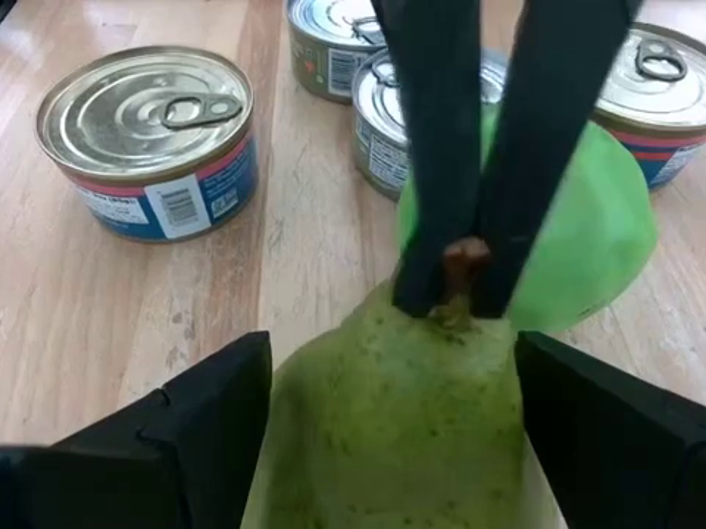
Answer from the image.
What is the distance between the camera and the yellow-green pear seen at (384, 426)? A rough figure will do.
The z-distance from the camera to the yellow-green pear seen at (384, 426) is 9 centimeters.

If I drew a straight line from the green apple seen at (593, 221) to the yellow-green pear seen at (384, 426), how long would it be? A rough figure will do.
The straight-line distance between the green apple seen at (593, 221) and the yellow-green pear seen at (384, 426) is 9 centimeters.

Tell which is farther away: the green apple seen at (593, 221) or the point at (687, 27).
Seen from the camera, of the green apple seen at (593, 221) and the point at (687, 27) the further one is the point at (687, 27).

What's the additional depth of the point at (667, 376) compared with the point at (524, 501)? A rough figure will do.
Compared with the point at (524, 501), the point at (667, 376) is farther from the lens by 9 centimeters.

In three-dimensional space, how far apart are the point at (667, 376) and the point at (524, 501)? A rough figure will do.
Going straight from the point at (667, 376) to the point at (524, 501) covers 12 centimeters.

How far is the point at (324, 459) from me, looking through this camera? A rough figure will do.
Judging by eye, the point at (324, 459) is 9 centimeters from the camera.

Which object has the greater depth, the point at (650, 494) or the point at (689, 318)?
For the point at (650, 494) versus the point at (689, 318), the deeper object is the point at (689, 318).

